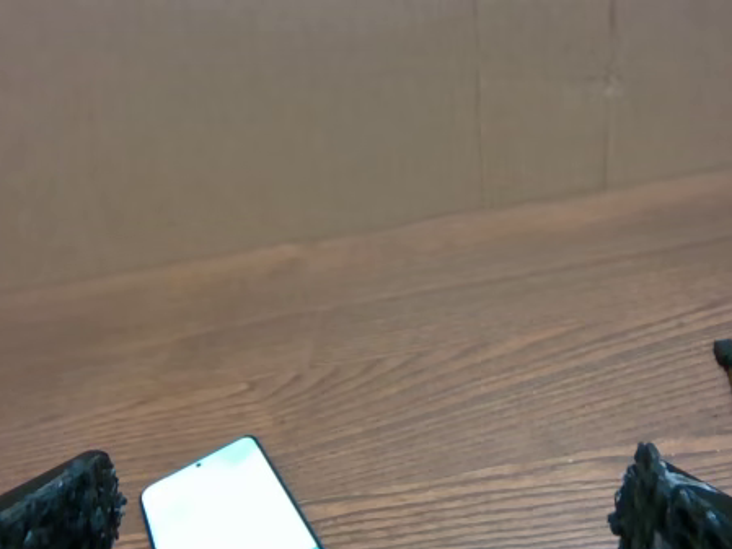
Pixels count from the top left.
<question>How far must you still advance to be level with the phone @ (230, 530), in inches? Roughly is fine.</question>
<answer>About 5 inches along the axis.</answer>
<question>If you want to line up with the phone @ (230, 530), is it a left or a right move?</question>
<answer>The phone @ (230, 530)? left.</answer>
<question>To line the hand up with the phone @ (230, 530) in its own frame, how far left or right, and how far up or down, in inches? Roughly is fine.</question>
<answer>Move the gripper 3 inches to the left and 7 inches down.</answer>
